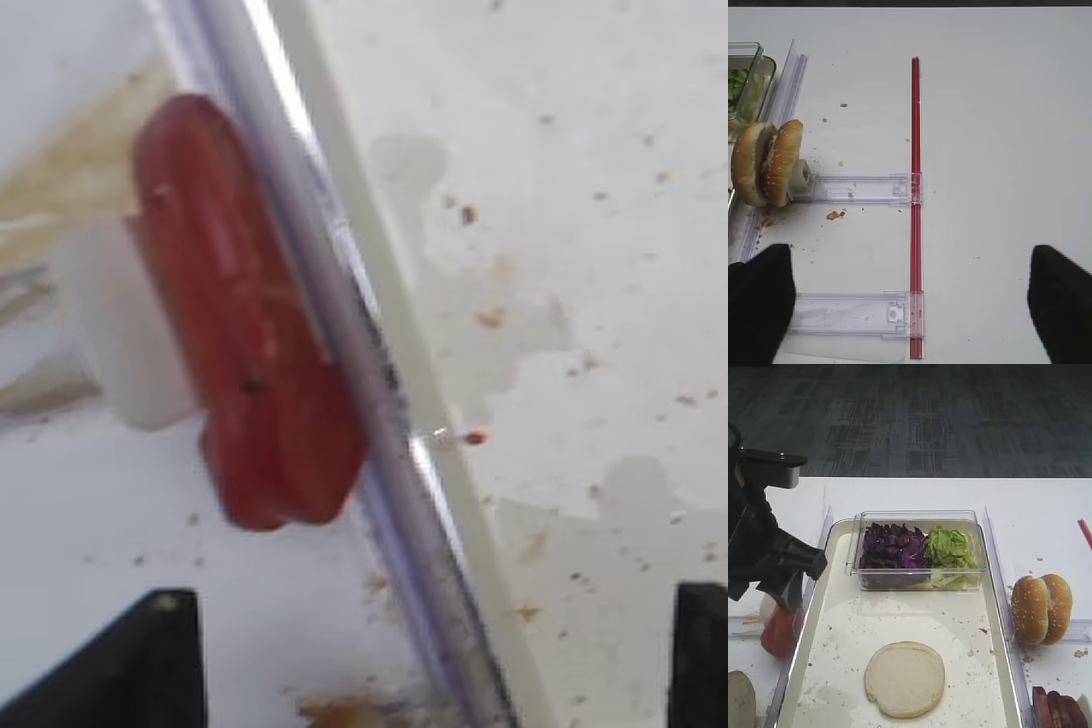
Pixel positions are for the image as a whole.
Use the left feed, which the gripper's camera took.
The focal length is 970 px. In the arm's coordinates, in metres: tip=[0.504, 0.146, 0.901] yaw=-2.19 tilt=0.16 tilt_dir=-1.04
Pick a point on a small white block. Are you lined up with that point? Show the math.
Small white block: pixel (134, 348)
Where the gripper would land: (400, 438)
Gap right in the image ≈ -0.051 m
Gap up in the image ≈ 0.029 m
Image right, in the arm's axes = (cos(yaw), sin(yaw)) = (cos(-2.19), sin(-2.19)) = (-0.580, -0.814)
Image up, in the arm's axes = (-sin(yaw), cos(yaw)) = (0.814, -0.580)
Move = gap right × image right + gap up × image up = -0.051 × (-0.580, -0.814) + 0.029 × (0.814, -0.580) = (0.053, 0.025) m
Goal = tip + move = (0.504, 0.146) + (0.053, 0.025) = (0.557, 0.171) m
Length of the move = √(0.053² + 0.025²) = 0.059 m
Lined up (within 0.02 m)? 0.059 ≥ 0.02, so no
